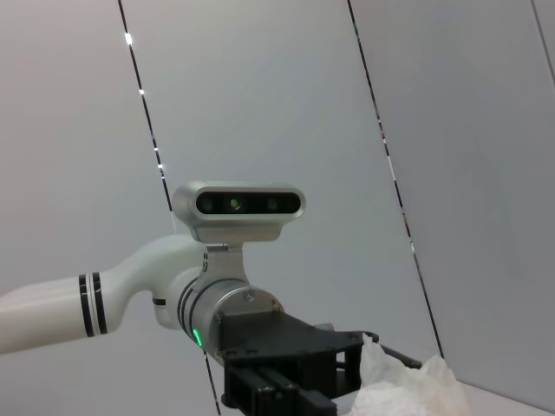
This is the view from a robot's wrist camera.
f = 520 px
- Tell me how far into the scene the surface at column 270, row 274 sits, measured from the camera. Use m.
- The depth is 0.90 m.
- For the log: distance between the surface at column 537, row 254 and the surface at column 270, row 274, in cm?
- approx 42 cm
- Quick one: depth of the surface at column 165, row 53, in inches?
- Approximately 35 in.
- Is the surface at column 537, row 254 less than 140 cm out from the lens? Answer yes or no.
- yes
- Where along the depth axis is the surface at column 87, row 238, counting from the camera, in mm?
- I'd estimate 829 mm.
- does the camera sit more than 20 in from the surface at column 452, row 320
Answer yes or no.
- yes
